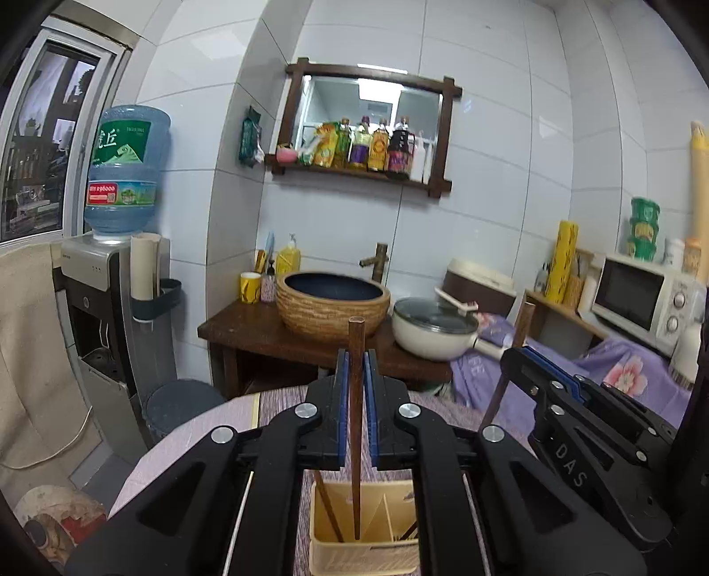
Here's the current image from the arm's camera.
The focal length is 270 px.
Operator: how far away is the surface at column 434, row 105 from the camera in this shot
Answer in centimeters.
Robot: 98.2 centimeters
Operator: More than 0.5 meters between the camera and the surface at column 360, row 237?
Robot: yes
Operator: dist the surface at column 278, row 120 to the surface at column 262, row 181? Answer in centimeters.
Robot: 29.0 centimeters
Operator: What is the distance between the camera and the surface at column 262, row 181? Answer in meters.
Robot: 1.071 meters
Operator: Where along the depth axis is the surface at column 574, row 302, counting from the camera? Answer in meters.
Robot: 0.882 meters
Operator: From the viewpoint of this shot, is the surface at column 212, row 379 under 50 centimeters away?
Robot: no
